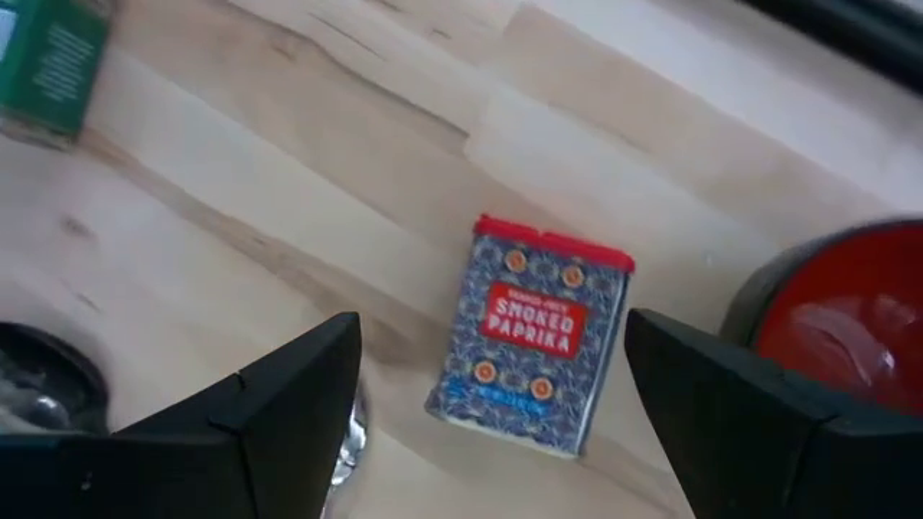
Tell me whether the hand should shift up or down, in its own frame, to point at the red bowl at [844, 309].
Shift down.
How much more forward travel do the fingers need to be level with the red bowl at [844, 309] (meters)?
Close to 0.073 m.
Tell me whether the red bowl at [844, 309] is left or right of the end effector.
That's right.
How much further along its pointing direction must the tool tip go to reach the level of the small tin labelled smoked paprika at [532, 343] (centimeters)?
Around 6.1 cm to go.
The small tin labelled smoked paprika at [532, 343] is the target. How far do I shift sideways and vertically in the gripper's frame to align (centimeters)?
Move 1.8 cm right and 3.9 cm down.
